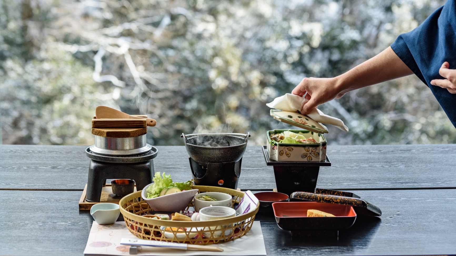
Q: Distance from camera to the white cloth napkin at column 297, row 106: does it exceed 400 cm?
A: no
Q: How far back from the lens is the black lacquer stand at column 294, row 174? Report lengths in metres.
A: 1.521 m
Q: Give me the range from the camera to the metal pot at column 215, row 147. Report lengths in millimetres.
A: 1471 mm
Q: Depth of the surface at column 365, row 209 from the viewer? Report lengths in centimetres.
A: 140.1 cm
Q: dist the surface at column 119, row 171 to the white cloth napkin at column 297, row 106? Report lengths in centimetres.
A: 48.4 cm
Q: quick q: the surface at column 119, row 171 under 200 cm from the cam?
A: yes
